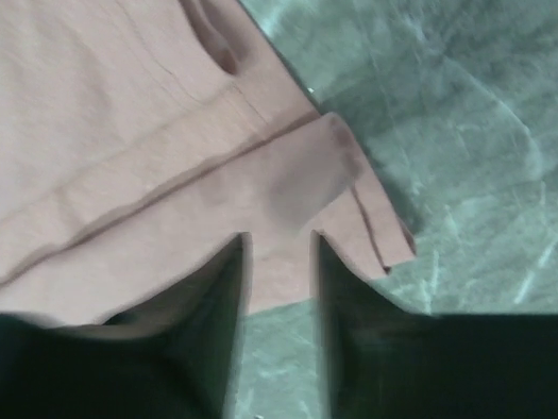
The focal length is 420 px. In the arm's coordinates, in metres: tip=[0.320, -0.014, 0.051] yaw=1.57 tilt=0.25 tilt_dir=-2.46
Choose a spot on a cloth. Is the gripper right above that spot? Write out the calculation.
Cloth: at (129, 127)
Where the gripper would land: (296, 179)
Offset right in the picture ≈ -0.071 m
Offset up in the picture ≈ 0.019 m
Picture right, in the arm's axes = (cos(yaw), sin(yaw)) = (cos(1.57), sin(1.57)) = (0.001, 1.000)
Picture up, in the arm's axes = (-sin(yaw), cos(yaw)) = (-1.000, 0.001)
Move = offset right × picture right + offset up × picture up = -0.071 × (0.001, 1.000) + 0.019 × (-1.000, 0.001) = (-0.019, -0.071) m
New position = tip + move = (0.320, -0.014) + (-0.019, -0.071) = (0.301, -0.085) m
Distance to move = √((-0.019)² + (-0.071)²) = 0.073 m
Lined up (within 0.02 m)? 0.073 ≥ 0.02, so no
